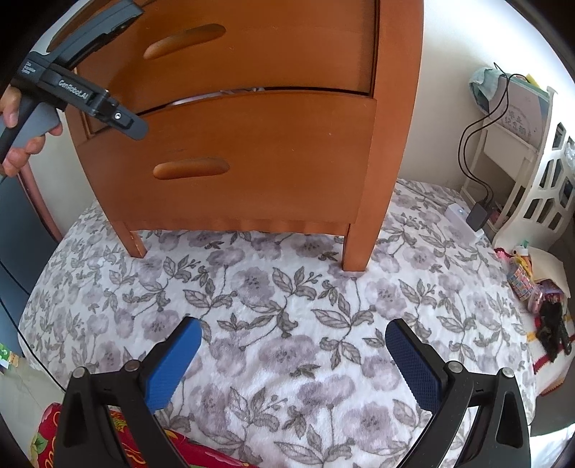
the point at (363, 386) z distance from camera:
23.9 cm
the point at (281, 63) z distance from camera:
15.4 cm
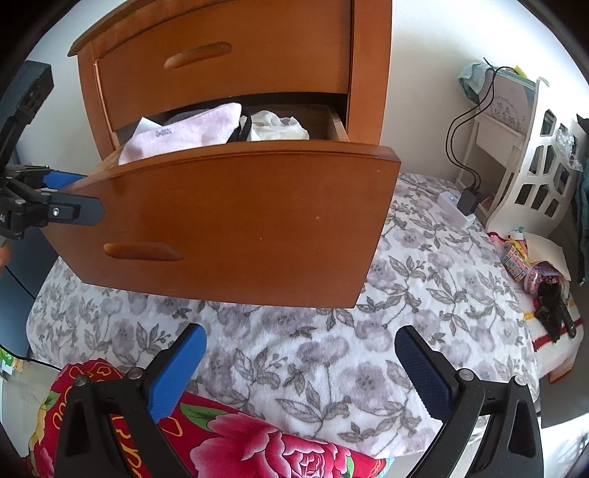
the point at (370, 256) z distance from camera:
15.0 cm
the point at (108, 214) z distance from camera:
12.9 cm
